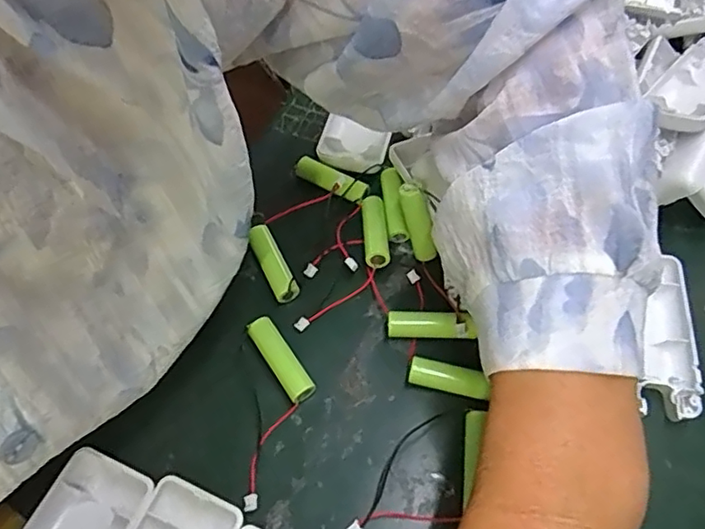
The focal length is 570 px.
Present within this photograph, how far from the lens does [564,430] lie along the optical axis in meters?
0.20

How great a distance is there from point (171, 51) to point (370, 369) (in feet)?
0.62

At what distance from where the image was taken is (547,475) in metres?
0.20

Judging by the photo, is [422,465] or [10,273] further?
[422,465]

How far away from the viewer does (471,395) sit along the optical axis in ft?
0.98

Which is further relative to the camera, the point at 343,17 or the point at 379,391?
the point at 379,391

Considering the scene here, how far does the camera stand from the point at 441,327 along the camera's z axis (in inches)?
12.34

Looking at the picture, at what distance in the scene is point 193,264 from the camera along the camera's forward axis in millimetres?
269

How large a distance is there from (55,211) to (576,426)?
0.651 feet

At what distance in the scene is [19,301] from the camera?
0.22m

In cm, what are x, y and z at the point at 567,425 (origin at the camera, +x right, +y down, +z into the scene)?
(7.5, 5.6, 19.9)

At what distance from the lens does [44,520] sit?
27.6 centimetres

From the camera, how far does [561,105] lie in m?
0.22

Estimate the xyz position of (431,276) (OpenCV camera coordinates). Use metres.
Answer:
(0.047, 0.007, 0.334)

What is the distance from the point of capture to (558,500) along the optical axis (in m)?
0.19

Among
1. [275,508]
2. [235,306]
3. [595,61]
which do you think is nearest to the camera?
[595,61]

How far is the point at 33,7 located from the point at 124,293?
0.12 meters

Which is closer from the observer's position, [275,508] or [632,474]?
[632,474]

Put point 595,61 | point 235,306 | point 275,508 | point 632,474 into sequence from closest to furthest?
1. point 632,474
2. point 595,61
3. point 275,508
4. point 235,306

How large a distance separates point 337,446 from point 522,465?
12.2 cm

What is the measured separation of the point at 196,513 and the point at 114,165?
0.17m

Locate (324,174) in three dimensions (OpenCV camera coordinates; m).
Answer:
(-0.018, -0.059, 0.367)

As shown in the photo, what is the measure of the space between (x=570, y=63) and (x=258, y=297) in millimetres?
210
